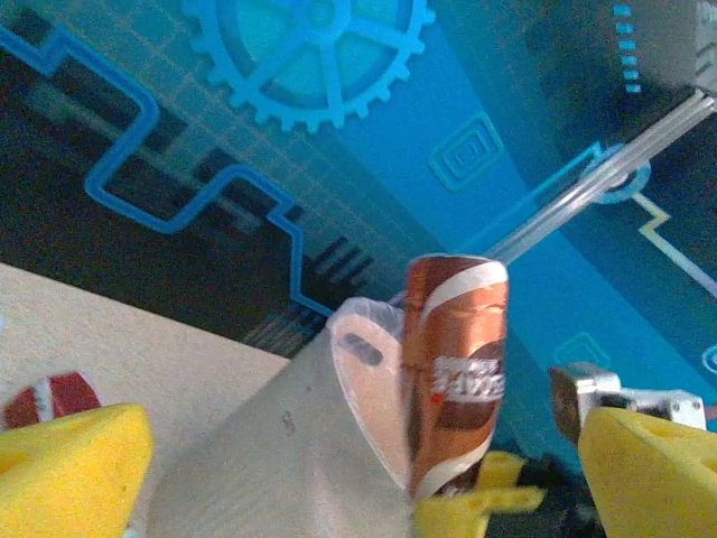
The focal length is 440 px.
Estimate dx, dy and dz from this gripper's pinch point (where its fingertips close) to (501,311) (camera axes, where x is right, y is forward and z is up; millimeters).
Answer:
(75, 139, 12)

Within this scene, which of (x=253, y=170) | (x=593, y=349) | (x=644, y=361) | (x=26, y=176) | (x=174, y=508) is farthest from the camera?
(x=593, y=349)

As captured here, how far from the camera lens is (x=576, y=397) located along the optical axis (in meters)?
0.23

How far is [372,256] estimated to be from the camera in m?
0.80

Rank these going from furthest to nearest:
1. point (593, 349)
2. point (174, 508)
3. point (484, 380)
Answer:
1. point (593, 349)
2. point (174, 508)
3. point (484, 380)

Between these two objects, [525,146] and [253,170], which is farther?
[525,146]

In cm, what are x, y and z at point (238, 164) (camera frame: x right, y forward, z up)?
(-15.8, 57.2, 13.7)

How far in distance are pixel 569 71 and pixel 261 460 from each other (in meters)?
0.69

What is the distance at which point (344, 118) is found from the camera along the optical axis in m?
0.58

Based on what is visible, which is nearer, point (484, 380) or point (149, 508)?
point (484, 380)

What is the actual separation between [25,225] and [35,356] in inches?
6.20

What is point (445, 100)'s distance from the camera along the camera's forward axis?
0.62m

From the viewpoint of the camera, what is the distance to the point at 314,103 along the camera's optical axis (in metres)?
0.55

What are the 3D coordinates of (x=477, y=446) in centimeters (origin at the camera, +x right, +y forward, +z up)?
(6.2, 22.6, -9.3)

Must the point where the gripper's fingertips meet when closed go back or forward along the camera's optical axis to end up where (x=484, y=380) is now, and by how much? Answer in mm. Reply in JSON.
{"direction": "forward", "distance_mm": 131}

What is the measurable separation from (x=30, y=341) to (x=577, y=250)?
88.0cm

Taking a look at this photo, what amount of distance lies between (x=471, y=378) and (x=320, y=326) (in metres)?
0.69

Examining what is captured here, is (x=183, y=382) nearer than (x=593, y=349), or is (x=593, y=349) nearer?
(x=183, y=382)

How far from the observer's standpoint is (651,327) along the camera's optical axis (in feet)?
2.36

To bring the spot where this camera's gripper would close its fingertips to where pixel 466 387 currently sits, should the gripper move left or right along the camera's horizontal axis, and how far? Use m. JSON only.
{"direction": "right", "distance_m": 0.054}

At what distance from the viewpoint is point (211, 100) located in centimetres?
50.3

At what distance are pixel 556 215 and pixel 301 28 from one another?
0.62 metres

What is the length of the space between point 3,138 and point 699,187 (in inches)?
39.97

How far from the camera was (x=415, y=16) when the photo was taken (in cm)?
52.2

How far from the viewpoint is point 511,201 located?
83.4 centimetres

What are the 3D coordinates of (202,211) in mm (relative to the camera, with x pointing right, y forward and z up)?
(-215, 600, 79)

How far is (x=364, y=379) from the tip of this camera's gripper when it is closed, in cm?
48.0
